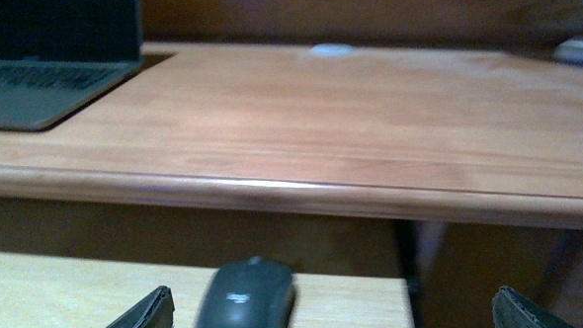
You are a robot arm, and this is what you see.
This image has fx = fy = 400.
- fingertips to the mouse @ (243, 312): 15.3 cm
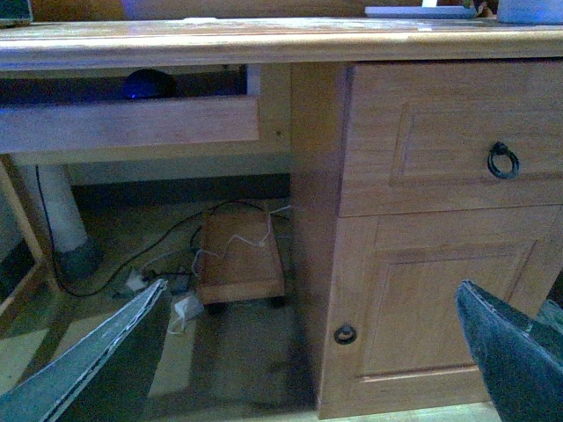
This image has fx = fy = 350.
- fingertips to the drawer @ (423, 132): 37.3 cm
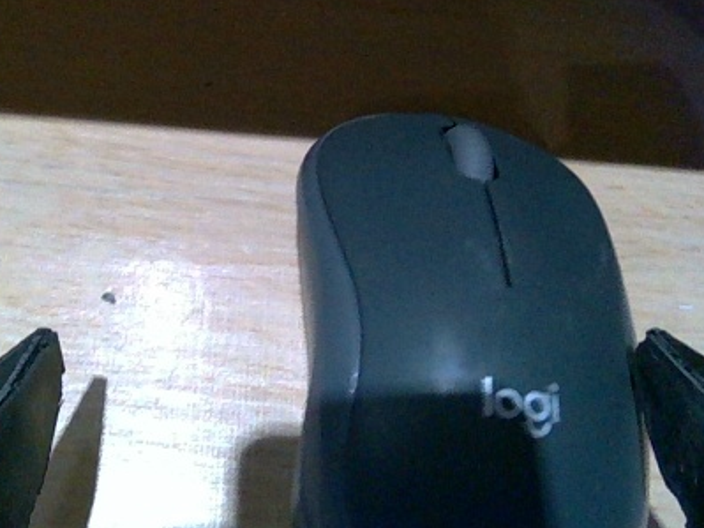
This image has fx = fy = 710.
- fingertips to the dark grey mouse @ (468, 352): 1.9 cm
